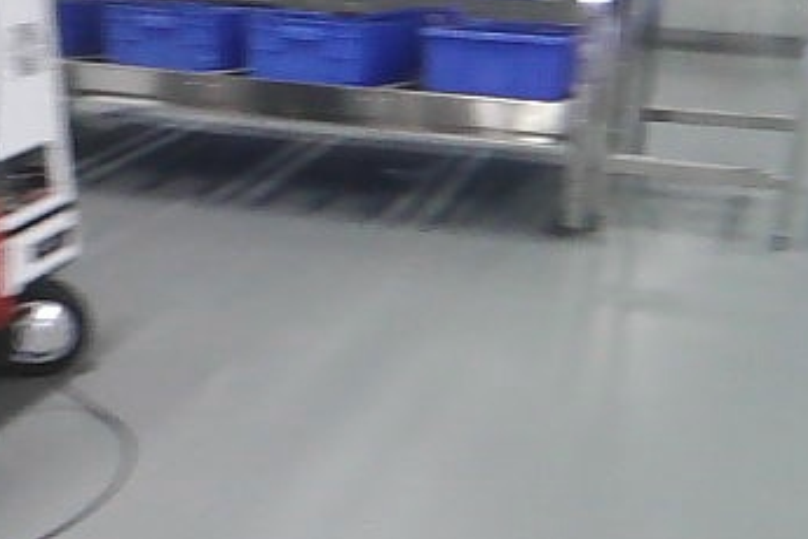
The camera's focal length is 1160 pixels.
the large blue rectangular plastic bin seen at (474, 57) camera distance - 282.3 cm.
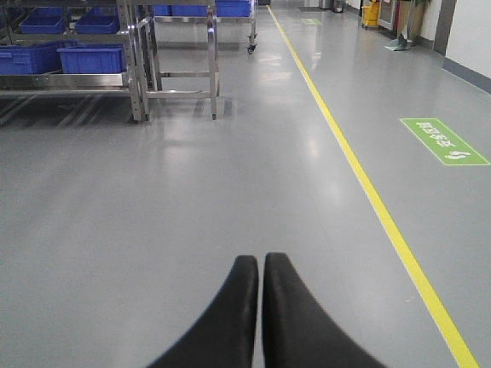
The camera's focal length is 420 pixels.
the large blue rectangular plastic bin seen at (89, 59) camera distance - 256.5 cm.
